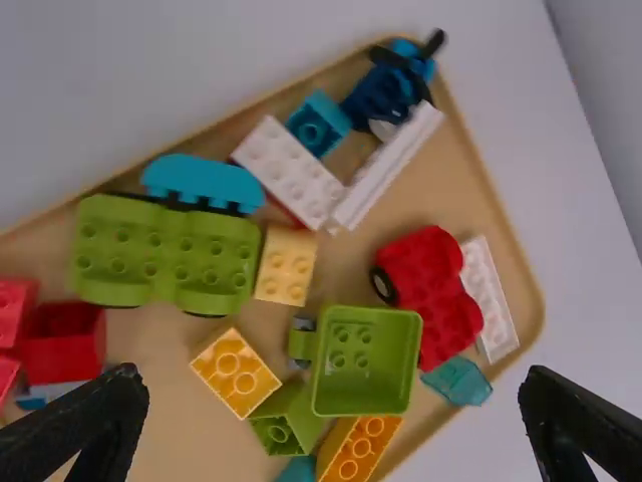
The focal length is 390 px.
camera-nearest of point (609,399) and the yellow-orange block seen at (236,373)	the yellow-orange block seen at (236,373)
measured distance point (403,381) to the yellow-orange block seen at (236,373)	10 centimetres
range to point (5,252)	21 centimetres
point (480,274) vs point (534,402) nearer camera	point (534,402)
distance camera to point (403,381)	25 centimetres
Euclidean distance point (5,252) to point (534,402)	26 centimetres
depth at point (456,223)	30 centimetres
